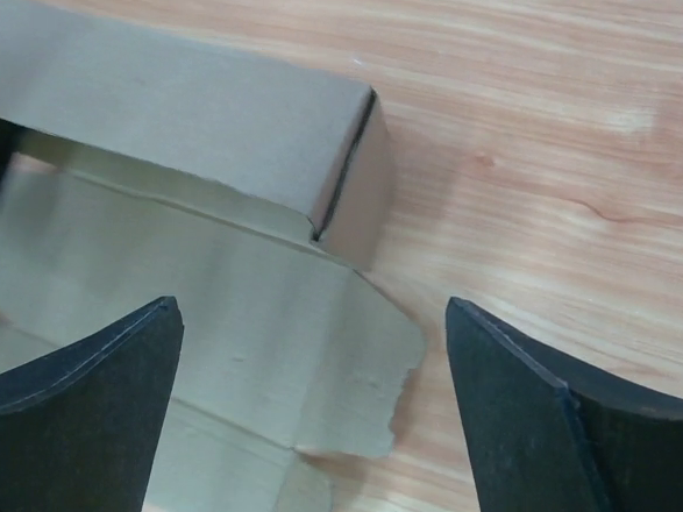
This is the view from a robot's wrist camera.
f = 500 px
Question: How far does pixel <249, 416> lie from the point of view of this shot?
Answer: The camera is 24.1 cm from pixel <249, 416>.

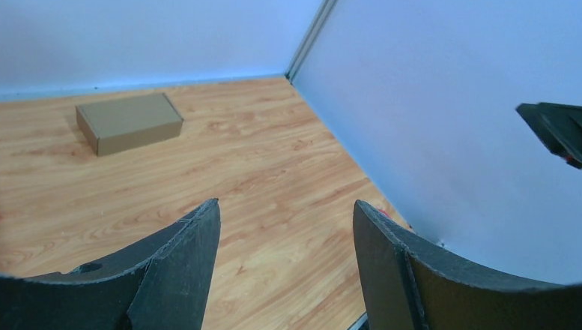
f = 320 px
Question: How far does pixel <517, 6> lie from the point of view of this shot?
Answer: The camera is 66.9 cm from pixel <517, 6>.

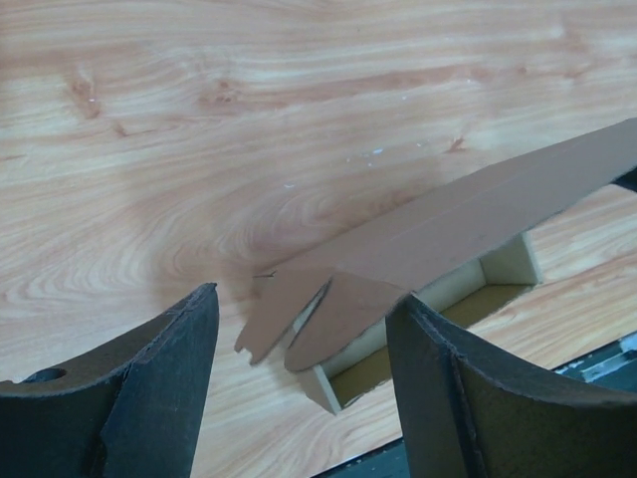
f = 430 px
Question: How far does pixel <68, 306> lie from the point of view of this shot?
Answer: The camera is 25.5 cm from pixel <68, 306>.

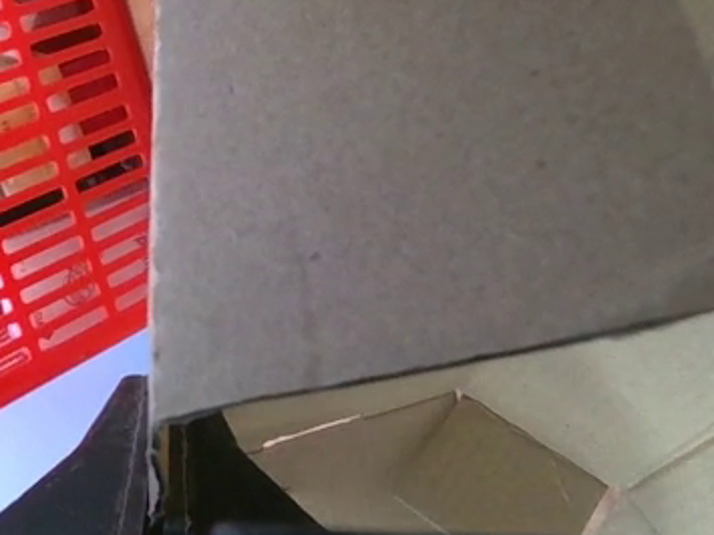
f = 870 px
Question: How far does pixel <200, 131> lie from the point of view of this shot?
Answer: The camera is 9.1 cm from pixel <200, 131>.

